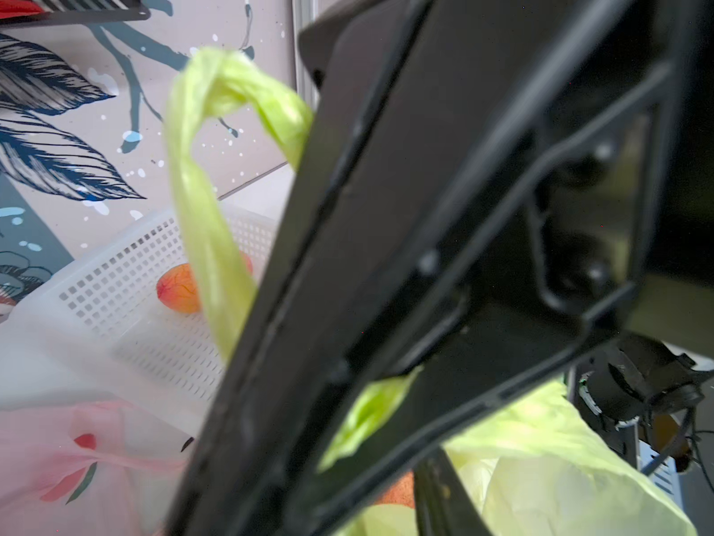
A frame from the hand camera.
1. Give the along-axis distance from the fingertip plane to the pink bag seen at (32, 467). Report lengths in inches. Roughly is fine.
5 in
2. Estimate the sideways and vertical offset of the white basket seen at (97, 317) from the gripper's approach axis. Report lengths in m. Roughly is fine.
0.34 m left, 0.14 m down
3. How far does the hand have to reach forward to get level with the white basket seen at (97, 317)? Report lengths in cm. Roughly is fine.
25 cm
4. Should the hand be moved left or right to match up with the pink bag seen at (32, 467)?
Left
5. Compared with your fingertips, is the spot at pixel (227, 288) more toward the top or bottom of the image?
Top
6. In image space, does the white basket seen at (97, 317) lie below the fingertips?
No
